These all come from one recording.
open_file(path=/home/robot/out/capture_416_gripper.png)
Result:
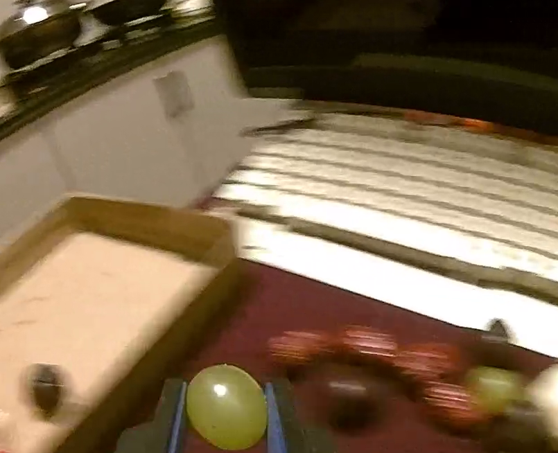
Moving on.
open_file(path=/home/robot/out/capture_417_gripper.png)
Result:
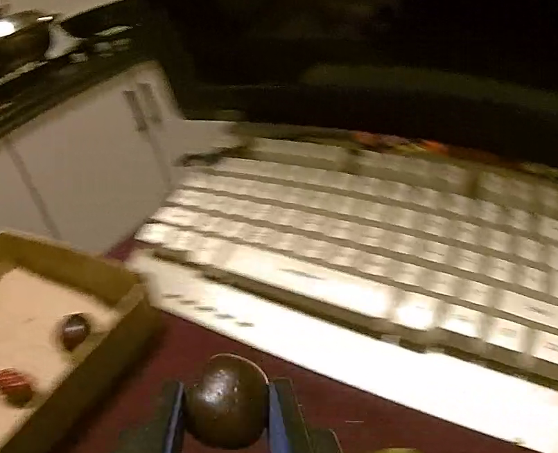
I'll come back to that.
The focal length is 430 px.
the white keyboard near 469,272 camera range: 20.6 centimeters
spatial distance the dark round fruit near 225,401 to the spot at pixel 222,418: 0.5 centimeters
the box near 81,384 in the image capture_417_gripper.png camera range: 19.0 centimeters
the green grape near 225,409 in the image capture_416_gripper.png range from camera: 10.6 centimeters
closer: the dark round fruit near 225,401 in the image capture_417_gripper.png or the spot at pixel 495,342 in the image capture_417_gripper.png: the dark round fruit near 225,401 in the image capture_417_gripper.png
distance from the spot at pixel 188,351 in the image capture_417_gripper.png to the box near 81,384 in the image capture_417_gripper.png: 6.4 centimeters
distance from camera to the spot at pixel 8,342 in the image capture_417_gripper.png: 24.9 centimeters
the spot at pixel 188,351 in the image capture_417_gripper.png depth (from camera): 23.0 centimeters
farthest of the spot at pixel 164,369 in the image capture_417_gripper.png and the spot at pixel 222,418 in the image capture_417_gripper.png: the spot at pixel 164,369 in the image capture_417_gripper.png
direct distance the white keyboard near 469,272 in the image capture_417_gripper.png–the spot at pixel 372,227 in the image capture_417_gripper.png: 6.3 centimeters
